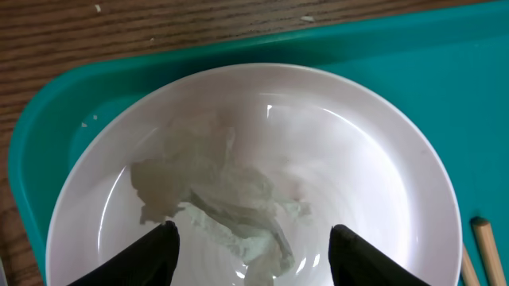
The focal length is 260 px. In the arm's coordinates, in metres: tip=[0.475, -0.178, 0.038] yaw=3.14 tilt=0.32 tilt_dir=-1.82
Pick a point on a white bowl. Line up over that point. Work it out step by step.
White bowl: pixel (324, 135)
Going straight down, the gripper lands at: (248, 205)
Offset right in the image ≈ 0.036 m
Offset up in the image ≈ 0.034 m
Image right, in the arm's axes = (cos(yaw), sin(yaw)) = (cos(3.14), sin(3.14)) = (-1.000, 0.002)
Image up, in the arm's axes = (-sin(yaw), cos(yaw)) = (-0.002, -1.000)
Move = offset right × image right + offset up × image up = 0.036 × (-1.000, 0.002) + 0.034 × (-0.002, -1.000) = (-0.036, -0.034) m
New position = tip + move = (0.475, -0.178) + (-0.036, -0.034) = (0.439, -0.212) m
Distance to move = √((-0.036)² + (-0.034)²) = 0.050 m
Lined up before the move (within 0.02 m)? 0.050 ≥ 0.02, so no
